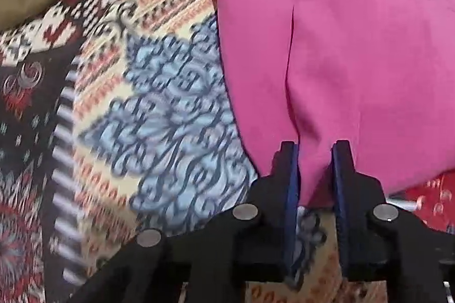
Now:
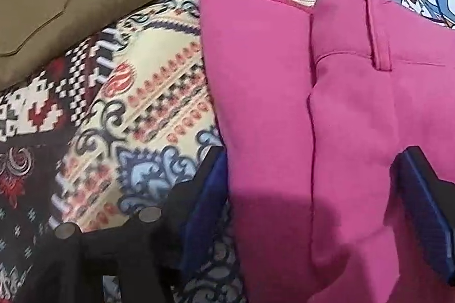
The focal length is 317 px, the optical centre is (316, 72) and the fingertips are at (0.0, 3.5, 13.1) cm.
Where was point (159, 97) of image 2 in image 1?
[163, 2]
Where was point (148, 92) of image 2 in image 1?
out of view
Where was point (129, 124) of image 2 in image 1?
[138, 17]
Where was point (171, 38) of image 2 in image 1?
out of view
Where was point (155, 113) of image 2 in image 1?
[159, 13]
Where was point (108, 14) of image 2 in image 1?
out of view
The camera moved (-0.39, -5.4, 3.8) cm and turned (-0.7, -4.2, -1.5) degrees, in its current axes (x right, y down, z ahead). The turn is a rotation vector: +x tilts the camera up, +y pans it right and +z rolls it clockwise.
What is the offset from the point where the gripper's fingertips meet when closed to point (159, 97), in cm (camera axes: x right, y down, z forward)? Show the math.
Same point in image 1: (163, 2)
Lens distortion: too large to triangulate
Depth ≈ 12.5 cm
Right of the camera ≈ -6.8 cm
Down from the camera ≈ 1.1 cm
From the fingertips = (right, down, depth) - fingertips = (-6.8, 1.1, 12.5) - (0.0, 3.5, 13.1) = (-6.8, -2.4, -0.6) cm
Between the fingers? no
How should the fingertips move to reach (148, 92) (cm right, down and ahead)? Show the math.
Same point in image 1: out of view, so can't triangulate
Depth ≈ 12.2 cm
Right of the camera ≈ -7.2 cm
Down from the camera ≈ 0.9 cm
From the fingertips = (right, down, depth) - fingertips = (-7.2, 0.9, 12.2) - (0.0, 3.5, 13.1) = (-7.2, -2.6, -0.9) cm
Between the fingers? no
